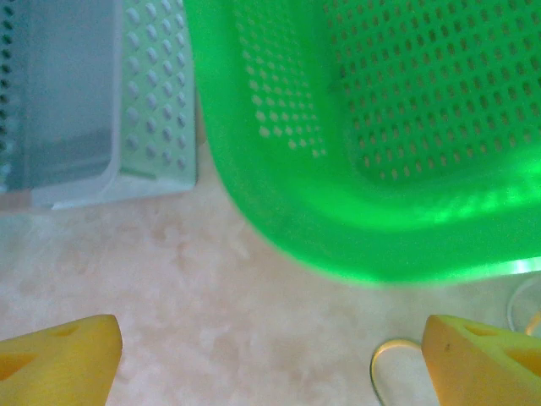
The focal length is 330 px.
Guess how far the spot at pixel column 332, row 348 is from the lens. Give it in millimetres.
195
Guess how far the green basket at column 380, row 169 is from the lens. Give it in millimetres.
192
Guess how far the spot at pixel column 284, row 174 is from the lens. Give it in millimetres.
134
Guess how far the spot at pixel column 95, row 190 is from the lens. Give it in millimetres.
166
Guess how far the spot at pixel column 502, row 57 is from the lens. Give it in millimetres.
175
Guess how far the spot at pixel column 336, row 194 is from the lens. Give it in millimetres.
158
